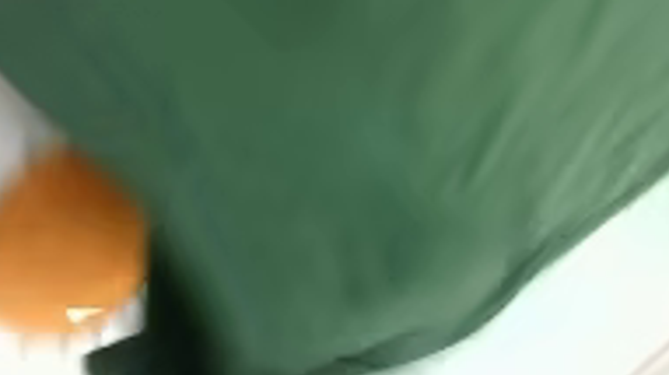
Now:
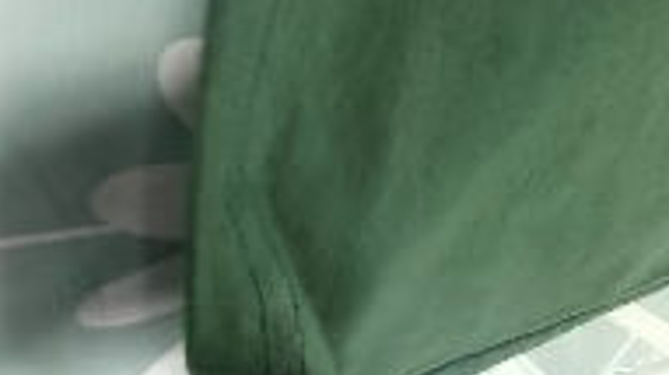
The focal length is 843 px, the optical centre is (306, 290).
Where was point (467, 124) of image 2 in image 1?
[125, 159]
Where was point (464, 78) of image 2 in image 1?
[86, 119]
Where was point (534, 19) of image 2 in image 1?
[134, 43]
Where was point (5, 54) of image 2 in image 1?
out of view
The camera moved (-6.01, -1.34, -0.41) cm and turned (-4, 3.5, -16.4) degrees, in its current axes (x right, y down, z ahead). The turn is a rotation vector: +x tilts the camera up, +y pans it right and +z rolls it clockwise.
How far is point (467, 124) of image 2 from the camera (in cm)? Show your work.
Same point in image 1: (125, 159)
Lens distortion: small
Without the rotation = (125, 159) rotated by (4, -3.5, 16.4) degrees = (122, 42)
Parallax in x = 122 - 467 = -345 px
Pixels from centre = 122 - 306 = -184 px
Depth = (focal length * move right - pixels from centre * move ahead) / parallax = (843 * (-6.01) - (-184) * (-0.41)) / (-345) = (-5066.43 - 75.44) / (-345) = -5141.87 / (-345) = 14.9 cm
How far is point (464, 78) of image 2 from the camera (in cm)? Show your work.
Same point in image 1: (86, 119)
Lens distortion: small
Without the rotation = (86, 119) rotated by (4, -3.5, 16.4) degrees = (94, -11)
Parallax in x = 94 - 464 = -370 px
Pixels from centre = 94 - 306 = -212 px
Depth = (focal length * move right - pixels from centre * move ahead) / parallax = (843 * (-6.01) - (-212) * (-0.41)) / (-370) = (-5066.43 - 86.92) / (-370) = -5153.35 / (-370) = 13.9 cm
